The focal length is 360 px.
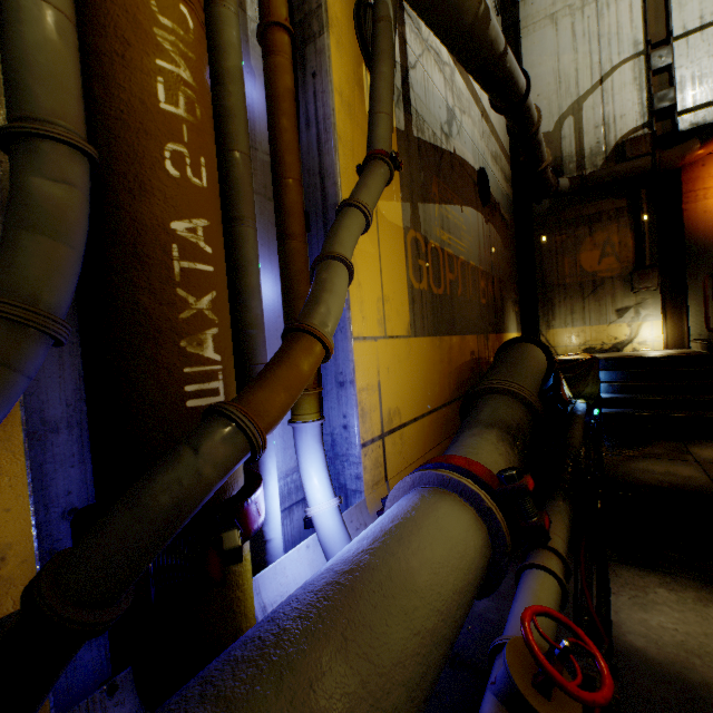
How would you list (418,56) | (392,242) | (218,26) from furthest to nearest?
(418,56), (392,242), (218,26)

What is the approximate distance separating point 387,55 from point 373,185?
4.81ft

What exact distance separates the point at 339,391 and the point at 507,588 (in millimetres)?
2107

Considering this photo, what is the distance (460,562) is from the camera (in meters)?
2.08

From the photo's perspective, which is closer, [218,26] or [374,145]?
[218,26]

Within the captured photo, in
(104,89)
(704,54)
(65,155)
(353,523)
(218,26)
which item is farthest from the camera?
(704,54)

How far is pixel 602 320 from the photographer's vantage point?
1021 cm

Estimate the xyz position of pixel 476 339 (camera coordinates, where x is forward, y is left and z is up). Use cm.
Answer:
(701, -235, 34)

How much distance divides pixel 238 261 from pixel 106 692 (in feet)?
7.87

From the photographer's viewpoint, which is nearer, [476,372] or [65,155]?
[65,155]

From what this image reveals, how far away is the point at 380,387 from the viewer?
12.7 feet

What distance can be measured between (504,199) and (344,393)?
9076mm

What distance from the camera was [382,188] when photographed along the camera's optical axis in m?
3.29

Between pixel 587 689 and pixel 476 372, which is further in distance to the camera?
pixel 476 372

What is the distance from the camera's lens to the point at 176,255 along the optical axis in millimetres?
1780

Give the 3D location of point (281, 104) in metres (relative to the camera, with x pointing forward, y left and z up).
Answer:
(2.92, 0.62, 2.06)

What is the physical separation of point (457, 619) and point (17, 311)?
238 cm

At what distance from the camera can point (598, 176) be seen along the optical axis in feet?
30.9

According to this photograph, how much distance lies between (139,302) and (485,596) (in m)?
2.89

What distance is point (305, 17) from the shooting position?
3.52 m

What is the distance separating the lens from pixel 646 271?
9438mm

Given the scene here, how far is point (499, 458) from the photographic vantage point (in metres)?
3.27

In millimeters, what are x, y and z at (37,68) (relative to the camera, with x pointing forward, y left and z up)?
(1361, 1219, 1100)
